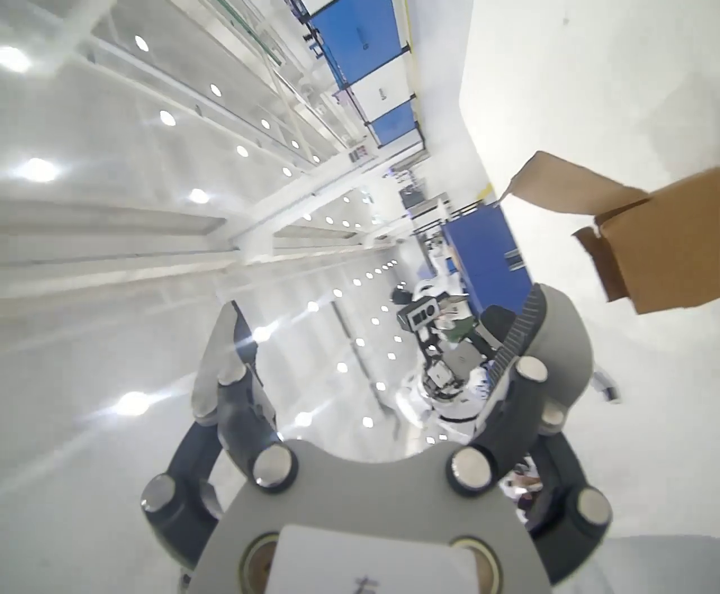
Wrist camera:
Prompt: Depth order question: does point x=508, y=127 come after point x=658, y=125 going away from the camera?
Response: yes

Prompt: Which is nearer to the camera, would you say: point x=547, y=500 or point x=584, y=316? Reply in plain English.
Response: That's point x=547, y=500.

Prompt: Using depth, how far is point x=658, y=125 from point x=547, y=500? Reply in plain English.
Response: About 33.3 cm.

Prompt: How far from the camera would you say point x=495, y=76 is? Reply in plain English.
Response: Looks like 47.8 cm.

Prompt: Determine whether point x=534, y=23 is positioned farther from the camera than point x=566, y=252.
Response: no

Prompt: Measure the straight-line distance from point x=566, y=252 to point x=495, y=76. Reply in plain English.
Response: It comes to 35.5 cm.

